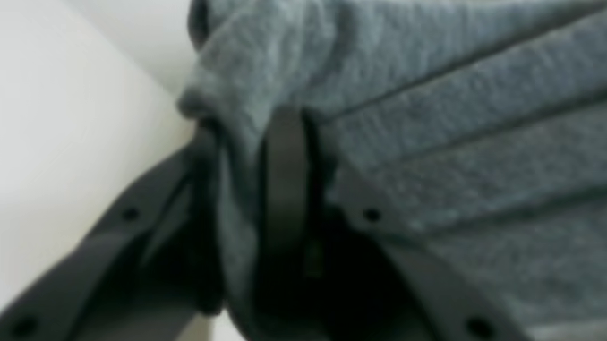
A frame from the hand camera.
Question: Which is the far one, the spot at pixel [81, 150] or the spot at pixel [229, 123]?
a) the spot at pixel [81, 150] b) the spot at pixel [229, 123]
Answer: a) the spot at pixel [81, 150]

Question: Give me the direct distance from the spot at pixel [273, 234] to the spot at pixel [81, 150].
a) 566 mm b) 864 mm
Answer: a) 566 mm

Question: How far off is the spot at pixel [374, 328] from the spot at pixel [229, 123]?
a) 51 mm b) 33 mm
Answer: a) 51 mm

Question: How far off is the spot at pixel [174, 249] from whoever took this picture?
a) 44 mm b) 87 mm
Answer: b) 87 mm

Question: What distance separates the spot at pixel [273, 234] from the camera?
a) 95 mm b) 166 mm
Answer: a) 95 mm

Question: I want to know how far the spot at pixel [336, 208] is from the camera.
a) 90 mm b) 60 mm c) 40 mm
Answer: a) 90 mm

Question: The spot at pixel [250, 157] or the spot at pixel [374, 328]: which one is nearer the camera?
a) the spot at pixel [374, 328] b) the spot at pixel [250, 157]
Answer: a) the spot at pixel [374, 328]

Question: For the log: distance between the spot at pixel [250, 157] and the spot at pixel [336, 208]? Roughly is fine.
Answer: 24 mm.

